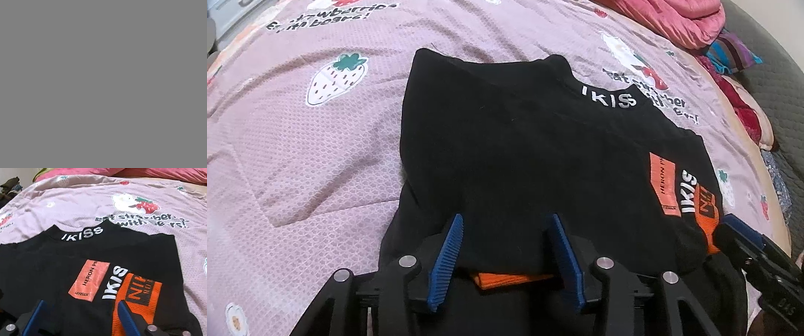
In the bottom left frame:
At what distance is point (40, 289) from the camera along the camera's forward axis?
0.175 meters

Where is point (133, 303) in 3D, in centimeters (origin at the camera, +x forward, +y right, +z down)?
(14.6, 3.9, 6.1)

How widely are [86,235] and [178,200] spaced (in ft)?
1.240

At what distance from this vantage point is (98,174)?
2.000 feet

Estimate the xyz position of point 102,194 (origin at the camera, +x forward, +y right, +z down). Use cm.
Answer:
(45.3, 0.3, -21.8)

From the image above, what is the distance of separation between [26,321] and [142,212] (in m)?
0.347

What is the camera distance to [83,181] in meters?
0.566

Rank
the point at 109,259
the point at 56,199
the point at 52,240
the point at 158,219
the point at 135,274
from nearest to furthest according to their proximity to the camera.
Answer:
the point at 135,274 < the point at 109,259 < the point at 52,240 < the point at 158,219 < the point at 56,199

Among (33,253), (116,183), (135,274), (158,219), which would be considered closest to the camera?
(135,274)

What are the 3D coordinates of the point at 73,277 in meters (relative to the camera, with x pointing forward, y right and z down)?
(0.192, -0.047, 0.039)

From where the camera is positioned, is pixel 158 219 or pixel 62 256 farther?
pixel 158 219

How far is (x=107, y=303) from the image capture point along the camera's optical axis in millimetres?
151

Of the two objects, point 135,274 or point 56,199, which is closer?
point 135,274

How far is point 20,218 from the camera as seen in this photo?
0.403 meters

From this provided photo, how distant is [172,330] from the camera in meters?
0.122

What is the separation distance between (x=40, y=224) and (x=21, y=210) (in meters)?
0.239

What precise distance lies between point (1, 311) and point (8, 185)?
2.263 metres

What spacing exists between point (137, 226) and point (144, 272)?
0.451ft

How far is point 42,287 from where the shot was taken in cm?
17.8

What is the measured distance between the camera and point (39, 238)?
27.8 centimetres

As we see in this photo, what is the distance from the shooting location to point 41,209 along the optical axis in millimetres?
414

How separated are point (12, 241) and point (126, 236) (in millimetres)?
308

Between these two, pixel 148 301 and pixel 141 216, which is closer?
pixel 148 301
